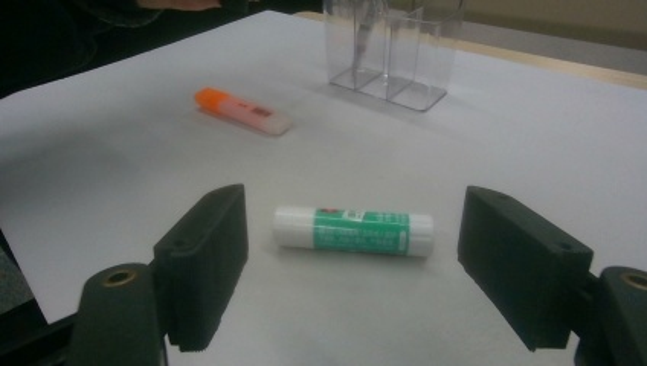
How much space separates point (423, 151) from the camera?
28.6cm

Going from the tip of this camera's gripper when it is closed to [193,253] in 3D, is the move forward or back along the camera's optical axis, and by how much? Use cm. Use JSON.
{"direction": "back", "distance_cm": 4.8}

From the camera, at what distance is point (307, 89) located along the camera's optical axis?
1.262ft

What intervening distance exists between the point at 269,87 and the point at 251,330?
29.1cm

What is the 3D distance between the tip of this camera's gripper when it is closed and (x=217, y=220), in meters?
0.048

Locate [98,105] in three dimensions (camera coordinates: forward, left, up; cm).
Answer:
(38.1, 26.0, 8.9)

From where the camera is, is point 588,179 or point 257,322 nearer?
point 257,322

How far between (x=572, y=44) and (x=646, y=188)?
4.893ft

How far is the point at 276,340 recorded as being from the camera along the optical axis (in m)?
0.172

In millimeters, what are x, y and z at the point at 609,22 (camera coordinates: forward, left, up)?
(1266, -1099, 617)

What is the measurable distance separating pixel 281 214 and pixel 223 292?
0.410 feet

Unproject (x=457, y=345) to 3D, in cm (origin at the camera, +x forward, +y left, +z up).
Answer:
(16.6, -6.7, -8.2)

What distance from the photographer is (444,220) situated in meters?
0.228

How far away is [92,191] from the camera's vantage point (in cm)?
27.1

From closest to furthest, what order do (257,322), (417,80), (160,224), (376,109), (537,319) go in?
(537,319) < (257,322) < (160,224) < (417,80) < (376,109)

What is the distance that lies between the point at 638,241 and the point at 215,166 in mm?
305

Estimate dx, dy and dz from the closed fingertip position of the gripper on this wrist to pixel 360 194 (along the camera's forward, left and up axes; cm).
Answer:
(13.9, -2.0, -0.2)

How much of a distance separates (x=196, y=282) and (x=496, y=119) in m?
0.327

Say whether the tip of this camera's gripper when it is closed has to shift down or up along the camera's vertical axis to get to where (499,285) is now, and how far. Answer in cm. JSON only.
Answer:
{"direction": "down", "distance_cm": 1.9}

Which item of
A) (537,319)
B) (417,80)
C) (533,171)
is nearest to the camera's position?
(537,319)

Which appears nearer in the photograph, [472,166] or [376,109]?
[472,166]

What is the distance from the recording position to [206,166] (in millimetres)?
286

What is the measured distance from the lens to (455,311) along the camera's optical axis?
17.9 cm

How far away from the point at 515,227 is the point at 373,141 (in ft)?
0.754

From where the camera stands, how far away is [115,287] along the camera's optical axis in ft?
0.197

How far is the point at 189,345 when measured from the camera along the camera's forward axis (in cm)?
7.0

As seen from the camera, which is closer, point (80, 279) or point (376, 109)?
point (80, 279)
